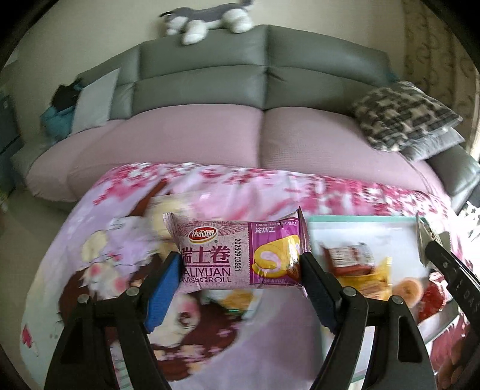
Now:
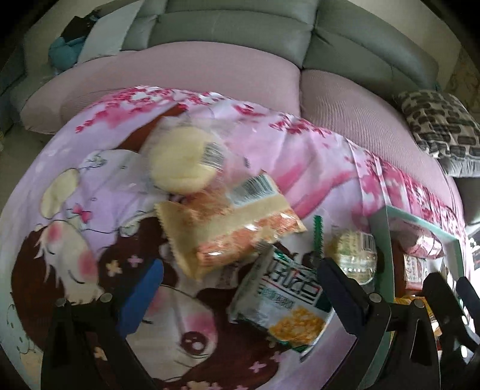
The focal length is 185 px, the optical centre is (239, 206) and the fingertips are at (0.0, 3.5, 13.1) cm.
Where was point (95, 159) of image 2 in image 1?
[116, 223]
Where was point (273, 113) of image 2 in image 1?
[228, 170]
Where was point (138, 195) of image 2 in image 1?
[147, 242]
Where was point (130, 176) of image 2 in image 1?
[141, 232]
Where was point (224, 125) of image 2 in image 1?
[194, 190]
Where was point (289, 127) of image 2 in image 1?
[239, 179]
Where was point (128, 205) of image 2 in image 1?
[142, 248]
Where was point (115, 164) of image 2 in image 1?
[130, 225]
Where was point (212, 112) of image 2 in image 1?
[186, 181]
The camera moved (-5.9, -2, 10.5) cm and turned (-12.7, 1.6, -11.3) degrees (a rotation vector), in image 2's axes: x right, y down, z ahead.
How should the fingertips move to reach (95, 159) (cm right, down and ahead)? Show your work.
In image 1: (116, 223)
Lens distortion: too large to triangulate
Depth ~ 14.8 cm
Right of the camera ~ -15.3 cm
Down from the camera ~ -5.0 cm
From the fingertips = (right, down, depth) - fingertips = (-15.3, -5.0, 14.8) - (0.0, 3.5, 13.1) = (-15.3, -8.5, 1.7) cm
Between the fingers? no
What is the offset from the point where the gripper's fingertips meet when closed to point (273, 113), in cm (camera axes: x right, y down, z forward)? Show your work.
In image 1: (228, 170)
Lens distortion: too large to triangulate
Depth ~ 24.3 cm
Right of the camera ~ 5.1 cm
Down from the camera ~ -13.7 cm
From the fingertips = (right, down, depth) - fingertips = (5.1, -13.7, 24.3) - (0.0, 3.5, 13.1) = (5.1, -17.2, 11.2) cm
Between the fingers? no
